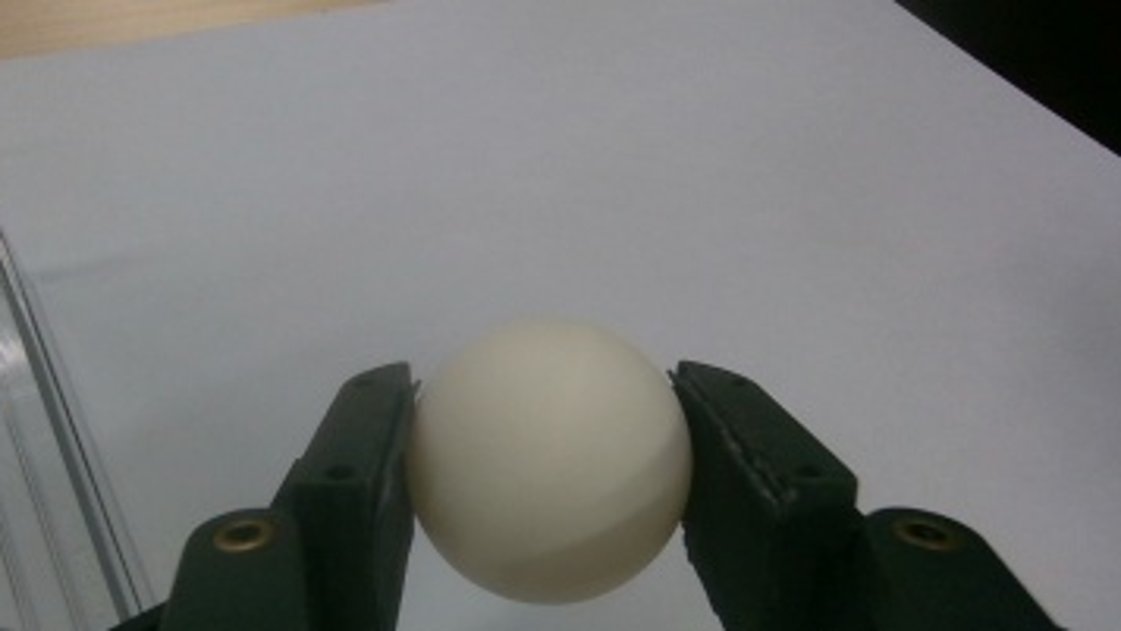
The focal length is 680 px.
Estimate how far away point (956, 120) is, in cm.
40.3
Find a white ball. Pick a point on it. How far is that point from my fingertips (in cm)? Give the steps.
Where the fingertips would meet: pixel (535, 422), depth ≈ 11.4 cm
White ball: pixel (525, 497), depth ≈ 7.5 cm
Forward = object depth - fingertip depth = 7.5 - 11.4 = -3.9 cm
Right of the fingertips ≈ -0.4 cm
Down from the fingertips ≈ 0.6 cm
Straight-line distance = √(forward² + right² + down²) = √((-3.9)² + (-0.4)² + 0.6²) = 4.0 cm
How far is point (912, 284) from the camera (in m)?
0.31
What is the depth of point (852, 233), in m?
0.33
